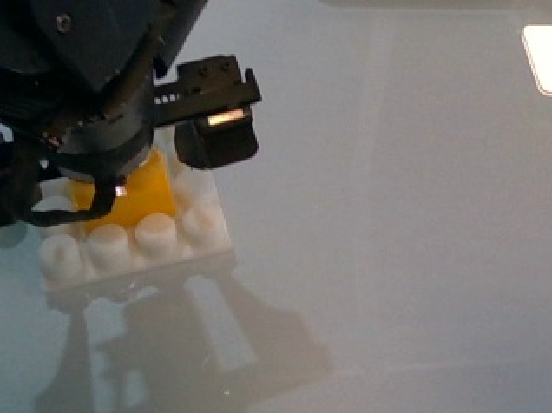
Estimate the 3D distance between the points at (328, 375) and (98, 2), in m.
0.310
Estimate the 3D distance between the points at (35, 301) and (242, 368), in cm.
14.9
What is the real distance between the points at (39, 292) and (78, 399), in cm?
7.9
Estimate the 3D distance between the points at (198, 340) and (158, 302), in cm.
3.8
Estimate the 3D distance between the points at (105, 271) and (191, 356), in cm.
8.1
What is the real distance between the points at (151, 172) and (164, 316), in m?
0.098
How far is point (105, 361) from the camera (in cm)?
42.6
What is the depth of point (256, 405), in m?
0.409
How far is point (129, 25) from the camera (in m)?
0.232
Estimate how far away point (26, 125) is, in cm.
22.3
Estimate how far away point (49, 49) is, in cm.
19.0
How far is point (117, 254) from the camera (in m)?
0.457
